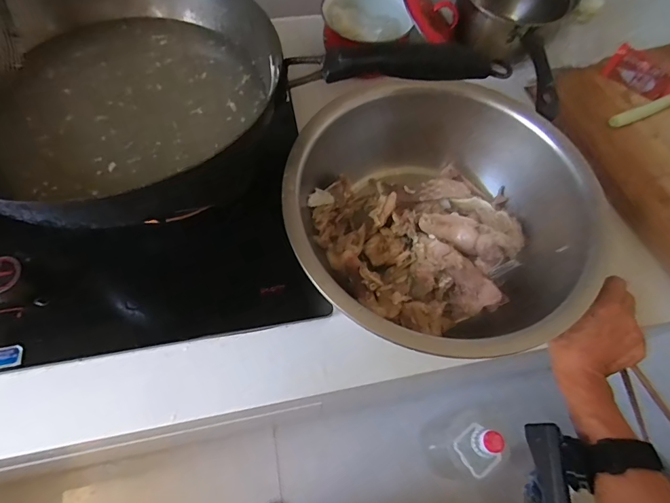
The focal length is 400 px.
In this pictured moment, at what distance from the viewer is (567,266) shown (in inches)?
16.71

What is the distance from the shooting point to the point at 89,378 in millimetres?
403

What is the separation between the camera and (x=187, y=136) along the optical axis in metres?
0.399

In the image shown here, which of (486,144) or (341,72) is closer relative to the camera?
(341,72)

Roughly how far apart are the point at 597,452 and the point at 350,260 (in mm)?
289

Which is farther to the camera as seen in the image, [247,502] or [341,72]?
[247,502]

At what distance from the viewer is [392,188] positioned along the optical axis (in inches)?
18.69

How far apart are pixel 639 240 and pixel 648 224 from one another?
22mm

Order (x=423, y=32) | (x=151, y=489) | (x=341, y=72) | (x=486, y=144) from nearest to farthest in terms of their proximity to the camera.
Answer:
1. (x=341, y=72)
2. (x=486, y=144)
3. (x=423, y=32)
4. (x=151, y=489)

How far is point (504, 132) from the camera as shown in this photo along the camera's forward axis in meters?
0.473

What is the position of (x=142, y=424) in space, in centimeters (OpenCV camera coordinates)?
(-18.9, 17.0, 39.3)

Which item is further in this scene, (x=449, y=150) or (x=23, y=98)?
(x=449, y=150)

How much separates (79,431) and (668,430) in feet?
3.705

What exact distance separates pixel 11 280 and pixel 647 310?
785 millimetres

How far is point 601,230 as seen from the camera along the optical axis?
55.7 cm

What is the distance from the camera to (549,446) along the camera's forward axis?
1.211 feet

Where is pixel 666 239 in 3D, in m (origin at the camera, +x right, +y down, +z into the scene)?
(0.414, -0.015, 0.497)

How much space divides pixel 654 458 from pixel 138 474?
1.211m

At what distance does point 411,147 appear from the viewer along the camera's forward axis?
1.724ft

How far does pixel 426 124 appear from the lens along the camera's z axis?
50.7 centimetres

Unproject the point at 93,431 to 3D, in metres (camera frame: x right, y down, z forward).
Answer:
(-0.233, 0.174, 0.385)

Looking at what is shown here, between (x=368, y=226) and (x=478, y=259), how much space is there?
0.128m

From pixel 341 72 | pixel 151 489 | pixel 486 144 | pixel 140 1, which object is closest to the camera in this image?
pixel 341 72
